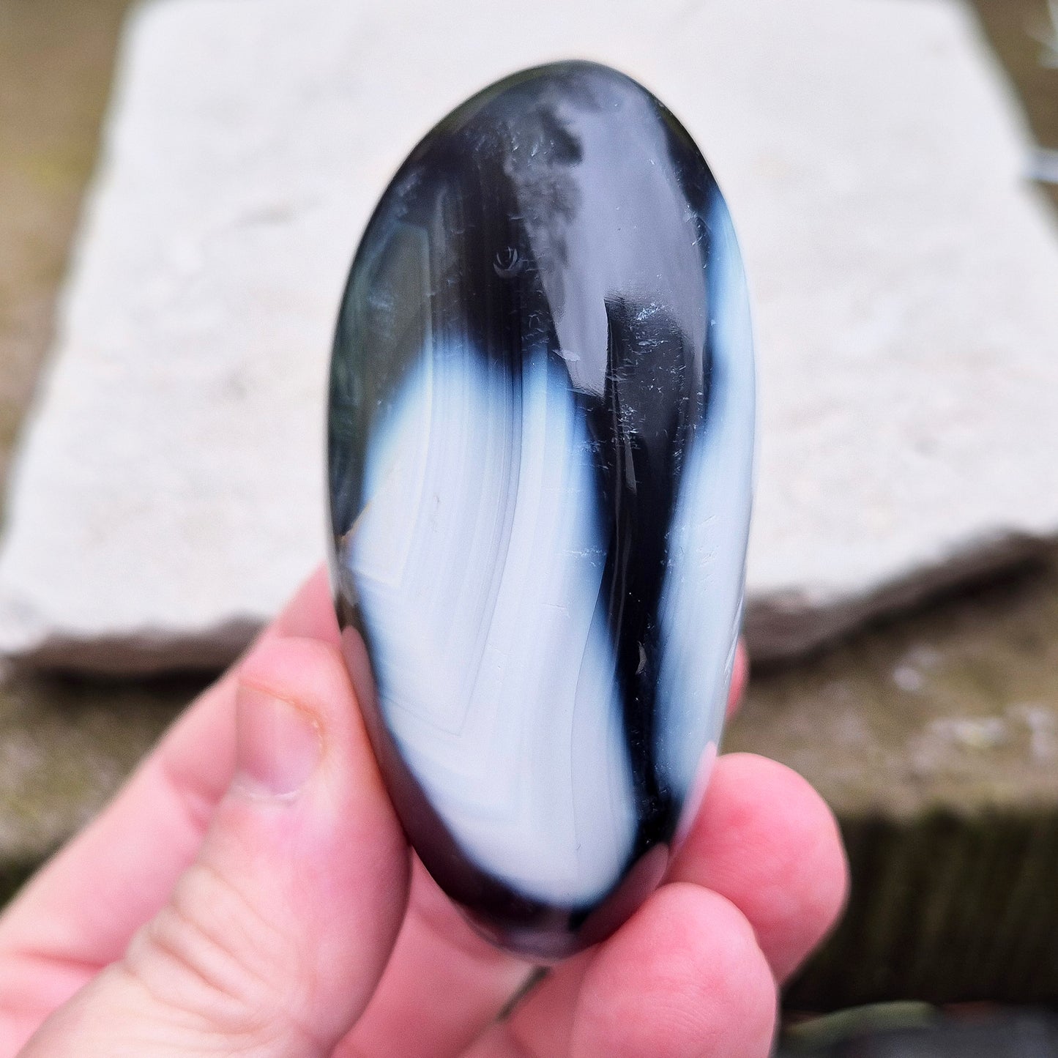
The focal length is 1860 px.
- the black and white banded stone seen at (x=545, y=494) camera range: 6.9 inches.
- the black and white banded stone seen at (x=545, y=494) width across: 1.5 inches.
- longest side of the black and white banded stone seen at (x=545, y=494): 3.3 inches.
